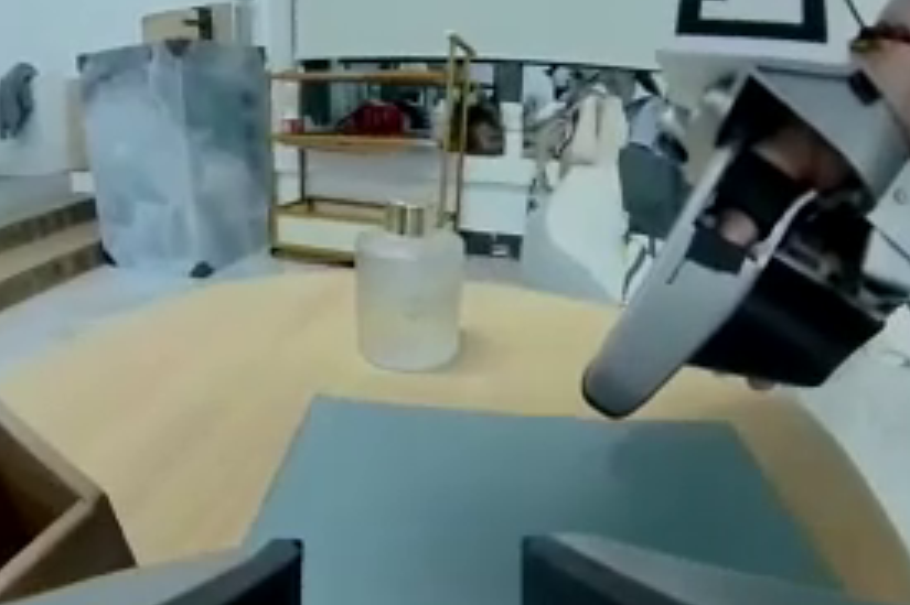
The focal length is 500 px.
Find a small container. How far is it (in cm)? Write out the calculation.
Location: (411, 266)
Edges: (408, 203), (408, 368)
Size in the image = 368 - 203 = 165 px
True size ≈ 9.9 cm
Distance from the camera = focal length × true size / size in the image = 500 × 9.9 / 165 = 30.0 cm
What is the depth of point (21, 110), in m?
2.06
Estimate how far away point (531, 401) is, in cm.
27.6
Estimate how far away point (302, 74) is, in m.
1.65
